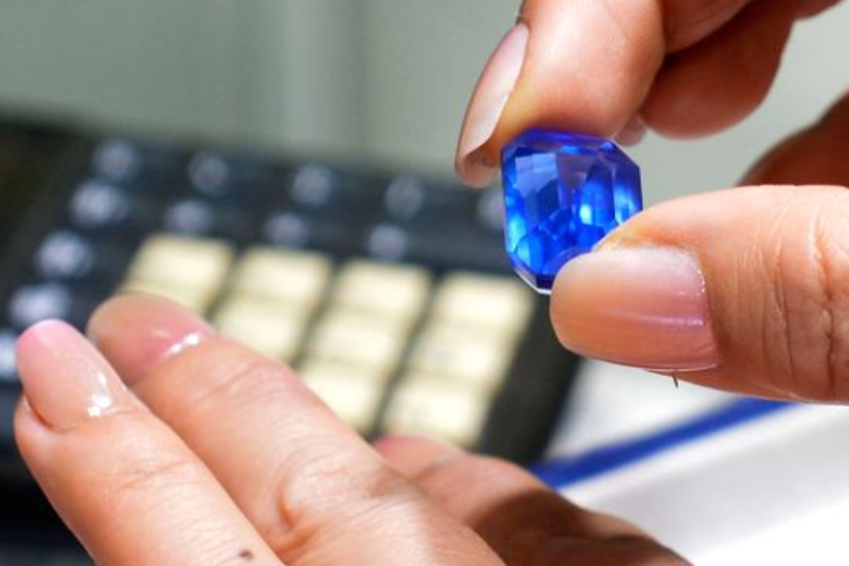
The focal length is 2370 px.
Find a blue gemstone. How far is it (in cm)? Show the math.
Location: (563, 199)
Endpoints: (516, 272), (604, 139)
Size in pixels = √((604 - 516)² + (272 - 139)²) = 159 px
Physical size ≈ 1.6 cm
Depth = focal length · physical size / size in pixels = 2370 · 1.6 / 159 = 23.8 cm
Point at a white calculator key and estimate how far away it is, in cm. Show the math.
Location: (182, 262)
Endpoints: (135, 259), (230, 264)
Size in pixels = √((230 - 135)² + (264 - 259)²) = 95 px
Physical size ≈ 1.4 cm
Depth = focal length · physical size / size in pixels = 2370 · 1.4 / 95 = 34.9 cm
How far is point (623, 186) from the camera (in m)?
0.239
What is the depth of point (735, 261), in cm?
21.3
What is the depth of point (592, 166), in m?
0.237
